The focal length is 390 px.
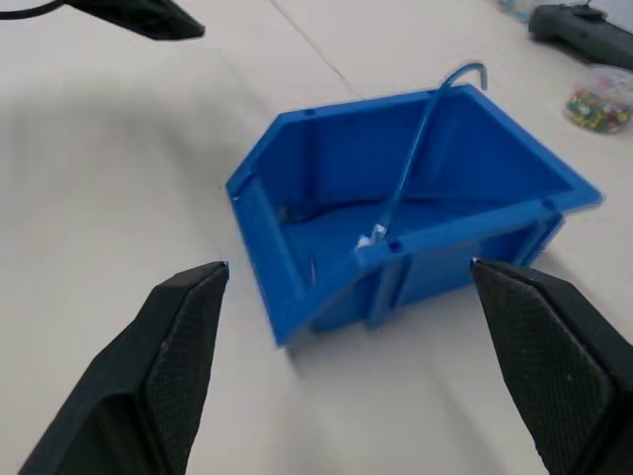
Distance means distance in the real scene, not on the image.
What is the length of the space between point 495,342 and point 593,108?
15.92 inches

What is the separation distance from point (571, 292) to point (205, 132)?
33.1 centimetres

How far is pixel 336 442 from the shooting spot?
0.187 meters

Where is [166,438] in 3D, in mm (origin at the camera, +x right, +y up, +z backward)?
(-24, -33, -64)

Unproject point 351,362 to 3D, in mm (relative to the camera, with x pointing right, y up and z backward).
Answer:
(22, -68, -212)

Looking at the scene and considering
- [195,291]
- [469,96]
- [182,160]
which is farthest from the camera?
[182,160]

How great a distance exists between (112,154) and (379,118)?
0.230 m

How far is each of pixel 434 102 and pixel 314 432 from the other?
199mm

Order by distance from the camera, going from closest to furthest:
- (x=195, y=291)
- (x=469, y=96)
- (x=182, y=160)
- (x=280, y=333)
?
(x=195, y=291), (x=280, y=333), (x=469, y=96), (x=182, y=160)

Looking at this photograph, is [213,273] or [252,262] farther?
[252,262]

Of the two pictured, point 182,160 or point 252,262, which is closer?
point 252,262

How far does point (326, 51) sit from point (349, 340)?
0.373 metres

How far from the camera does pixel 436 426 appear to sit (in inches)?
7.40

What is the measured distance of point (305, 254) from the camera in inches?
9.82

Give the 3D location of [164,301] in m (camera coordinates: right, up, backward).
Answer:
(-0.028, -0.012, -0.074)

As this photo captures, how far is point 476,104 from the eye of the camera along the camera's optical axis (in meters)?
0.239

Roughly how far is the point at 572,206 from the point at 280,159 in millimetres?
155

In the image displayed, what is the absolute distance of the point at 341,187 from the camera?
0.261m

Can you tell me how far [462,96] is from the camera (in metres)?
0.242

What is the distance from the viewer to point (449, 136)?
25.6cm

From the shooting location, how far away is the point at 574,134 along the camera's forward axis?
15.24 inches

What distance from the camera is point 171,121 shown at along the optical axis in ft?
1.182
